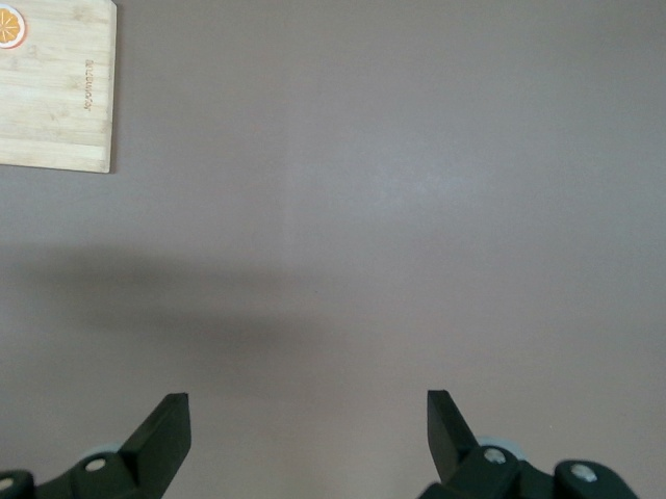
Question: Please tell me the depth of the surface at (x=147, y=428) as seen from the camera. No need to be exact. Say it as you would aloud.
Answer: twelve centimetres

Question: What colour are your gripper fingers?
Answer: My gripper fingers are black.

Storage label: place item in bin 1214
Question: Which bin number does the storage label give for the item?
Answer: Bin 1214

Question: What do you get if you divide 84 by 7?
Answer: It's 12

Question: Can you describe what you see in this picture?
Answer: I see a plain greyish surface with part of a light wooden board bearing an orange-slice design in the top left corner, and my two gripper fingers at the bottom.

Question: Along the viewing direction, how far away is the surface at (x=7, y=323)? No need to be exact. Say it as you would aloud.
Answer: sixty-one centimetres

